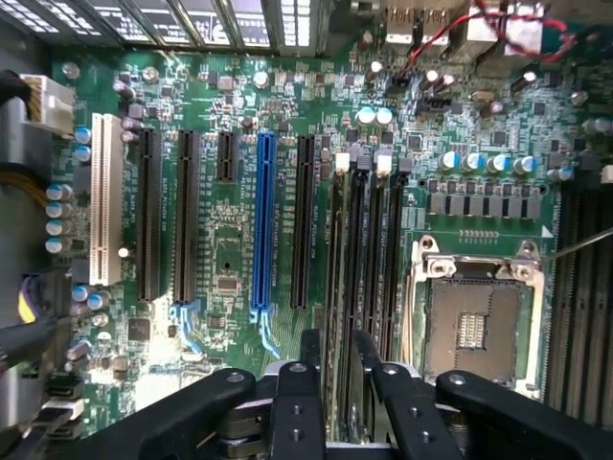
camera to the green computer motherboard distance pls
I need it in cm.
20.2

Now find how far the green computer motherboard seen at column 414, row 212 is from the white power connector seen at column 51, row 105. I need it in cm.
18.6

